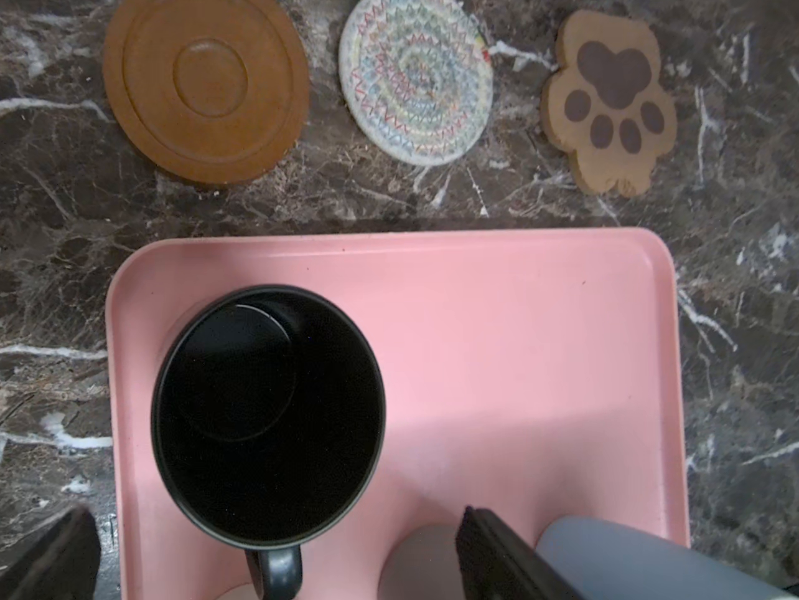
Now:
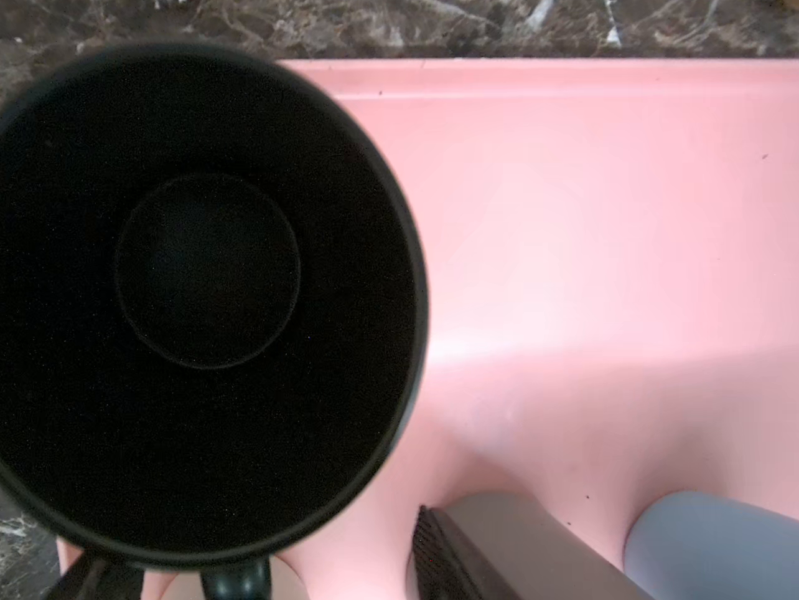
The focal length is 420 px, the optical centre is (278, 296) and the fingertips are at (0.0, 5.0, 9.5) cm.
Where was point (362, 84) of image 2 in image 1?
[332, 246]
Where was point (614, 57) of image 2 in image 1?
[485, 226]
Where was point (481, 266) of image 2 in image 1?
[416, 361]
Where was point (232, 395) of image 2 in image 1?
[252, 457]
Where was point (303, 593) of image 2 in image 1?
out of view
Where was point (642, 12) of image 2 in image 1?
[499, 196]
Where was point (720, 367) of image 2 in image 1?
[578, 423]
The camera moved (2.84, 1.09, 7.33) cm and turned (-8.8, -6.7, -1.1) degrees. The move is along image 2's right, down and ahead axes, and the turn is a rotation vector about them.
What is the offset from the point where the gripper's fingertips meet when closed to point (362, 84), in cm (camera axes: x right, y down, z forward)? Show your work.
Same point in image 1: (332, 246)
Lens distortion: small, but non-square pixels can throw off triangulation
Depth ≈ 15.6 cm
Right of the camera ≈ 3.1 cm
Down from the camera ≈ -7.4 cm
From the fingertips = (right, down, depth) − fingertips = (3.1, -7.4, 15.6) − (0.0, 5.0, 9.5) = (3.1, -12.4, 6.1) cm
Between the fingers? no
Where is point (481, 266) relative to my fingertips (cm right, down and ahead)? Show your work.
Same point in image 1: (416, 361)
Lens distortion: small, but non-square pixels can throw off triangulation
Depth ≈ 17.6 cm
Right of the camera = (x − centre x) × depth / focal length = (481 − 278) × 17.6 / 420 = 8.5 cm
Down from the camera = (y − centre y) × depth / focal length = (266 − 296) × 17.6 / 420 = -1.3 cm
From the fingertips = (right, down, depth) − fingertips = (8.5, -1.3, 17.6) − (0.0, 5.0, 9.5) = (8.5, -6.3, 8.1) cm
Between the fingers? no
